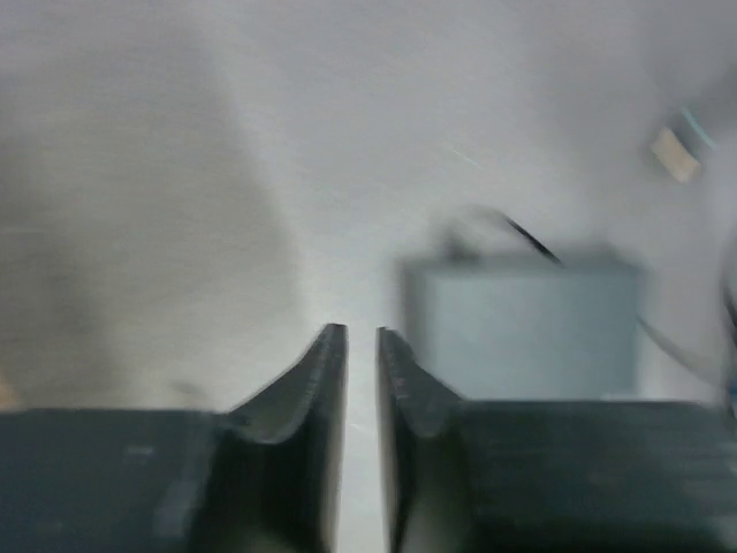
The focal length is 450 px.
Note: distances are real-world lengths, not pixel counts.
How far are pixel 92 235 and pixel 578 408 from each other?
26.4 cm

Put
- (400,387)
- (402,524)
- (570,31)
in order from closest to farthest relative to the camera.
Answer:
(402,524) < (400,387) < (570,31)

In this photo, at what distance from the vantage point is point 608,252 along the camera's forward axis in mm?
319

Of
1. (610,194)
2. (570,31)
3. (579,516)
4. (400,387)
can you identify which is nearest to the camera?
(579,516)

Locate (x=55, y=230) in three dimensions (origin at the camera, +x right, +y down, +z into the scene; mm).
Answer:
(-164, -25, 234)

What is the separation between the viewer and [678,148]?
0.325 metres

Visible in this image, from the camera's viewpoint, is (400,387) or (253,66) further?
(253,66)

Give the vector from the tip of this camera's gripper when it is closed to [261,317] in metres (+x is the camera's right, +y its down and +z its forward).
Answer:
(-0.060, 0.004, 0.117)

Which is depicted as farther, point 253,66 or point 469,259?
point 469,259

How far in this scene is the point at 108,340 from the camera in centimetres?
24.7

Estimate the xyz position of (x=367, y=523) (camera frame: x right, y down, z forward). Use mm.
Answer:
(-1, 164, 302)

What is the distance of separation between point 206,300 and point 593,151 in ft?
0.888

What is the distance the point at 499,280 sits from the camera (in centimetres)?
28.0

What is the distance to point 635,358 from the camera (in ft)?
1.004

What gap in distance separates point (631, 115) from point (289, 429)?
1.118 feet

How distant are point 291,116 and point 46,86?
123mm

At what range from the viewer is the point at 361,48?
0.261m

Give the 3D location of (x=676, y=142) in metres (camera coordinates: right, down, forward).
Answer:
(0.222, -0.099, 0.324)

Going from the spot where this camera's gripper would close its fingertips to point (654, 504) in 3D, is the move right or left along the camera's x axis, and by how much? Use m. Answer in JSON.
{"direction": "right", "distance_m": 0.023}

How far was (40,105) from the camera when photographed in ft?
0.739

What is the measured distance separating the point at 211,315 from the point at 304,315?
0.054 metres

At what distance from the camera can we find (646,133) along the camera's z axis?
0.316m

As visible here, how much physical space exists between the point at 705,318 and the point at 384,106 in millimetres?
301

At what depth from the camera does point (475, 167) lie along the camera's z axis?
0.288 metres

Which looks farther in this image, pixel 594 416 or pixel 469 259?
pixel 469 259

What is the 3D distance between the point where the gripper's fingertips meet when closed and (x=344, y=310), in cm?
13.0

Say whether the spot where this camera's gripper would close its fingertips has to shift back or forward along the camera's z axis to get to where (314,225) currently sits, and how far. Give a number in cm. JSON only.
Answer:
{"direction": "forward", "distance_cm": 11.8}
